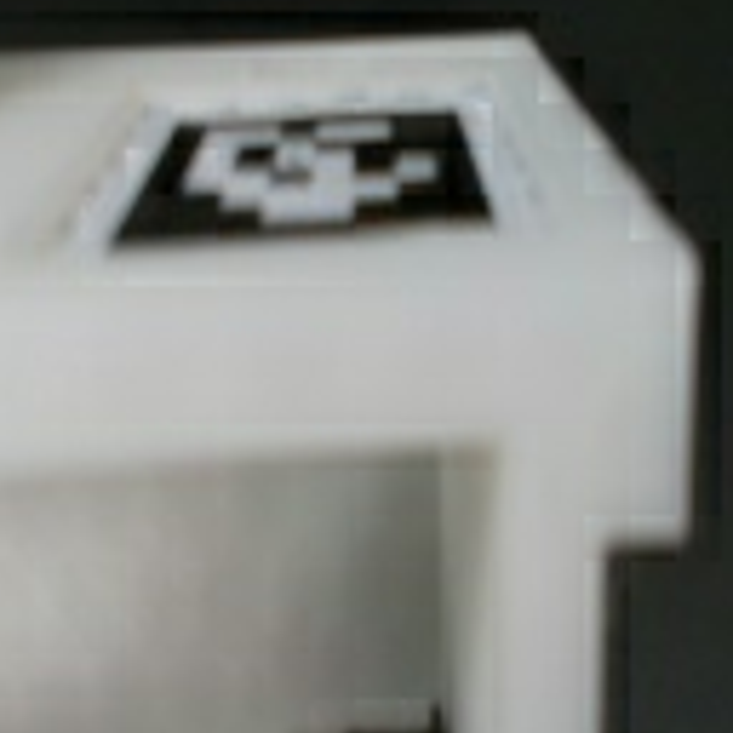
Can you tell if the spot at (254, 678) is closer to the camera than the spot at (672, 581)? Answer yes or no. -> Yes.
